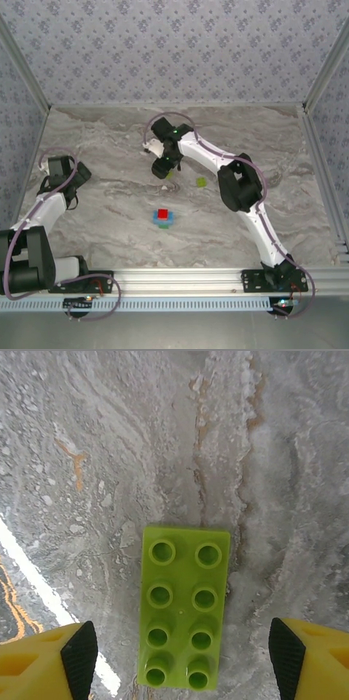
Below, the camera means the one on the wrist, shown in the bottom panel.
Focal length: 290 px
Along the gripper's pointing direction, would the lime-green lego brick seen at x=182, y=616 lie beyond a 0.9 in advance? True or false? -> False.
